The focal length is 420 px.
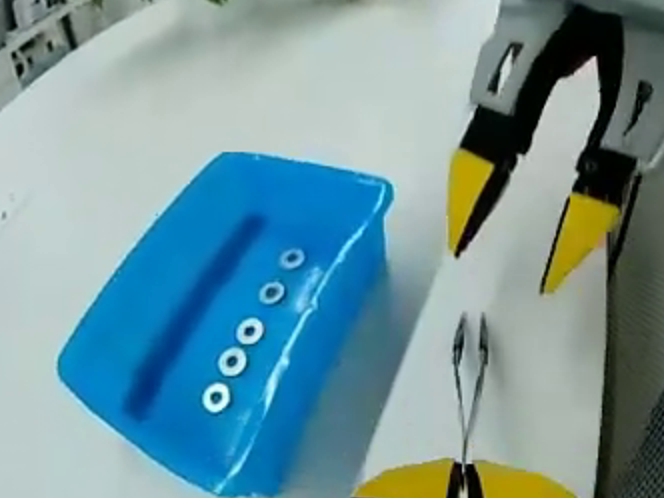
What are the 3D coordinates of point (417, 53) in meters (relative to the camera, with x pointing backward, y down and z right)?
(-0.450, -0.230, 0.087)

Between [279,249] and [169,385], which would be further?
[279,249]

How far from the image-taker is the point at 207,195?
0.25 metres

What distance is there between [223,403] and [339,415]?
60 millimetres

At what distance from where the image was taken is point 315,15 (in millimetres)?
608

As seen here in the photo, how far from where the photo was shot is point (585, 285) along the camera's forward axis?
0.684 ft

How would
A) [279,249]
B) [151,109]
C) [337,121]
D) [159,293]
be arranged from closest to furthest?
[159,293]
[279,249]
[337,121]
[151,109]

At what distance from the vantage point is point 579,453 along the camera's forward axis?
150 millimetres

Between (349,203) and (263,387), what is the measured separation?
0.351ft

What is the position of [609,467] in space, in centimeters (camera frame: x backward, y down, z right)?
(-15.6, 11.2, 12.9)

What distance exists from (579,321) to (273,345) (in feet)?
0.54

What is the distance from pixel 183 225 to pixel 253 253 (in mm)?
50

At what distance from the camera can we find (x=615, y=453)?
0.521 feet

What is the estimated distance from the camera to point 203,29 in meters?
0.66

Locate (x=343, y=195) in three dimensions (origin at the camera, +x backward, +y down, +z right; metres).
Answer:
(-0.230, -0.029, 0.006)

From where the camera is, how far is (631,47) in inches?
4.60

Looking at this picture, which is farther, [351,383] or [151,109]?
[151,109]

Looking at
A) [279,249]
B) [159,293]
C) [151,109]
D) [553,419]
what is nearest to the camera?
[553,419]

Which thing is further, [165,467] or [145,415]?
[145,415]

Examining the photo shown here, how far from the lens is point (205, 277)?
25.4cm

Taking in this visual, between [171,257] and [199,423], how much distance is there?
0.299 feet

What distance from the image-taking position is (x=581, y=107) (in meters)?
0.34

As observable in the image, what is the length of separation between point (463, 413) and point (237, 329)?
0.419ft
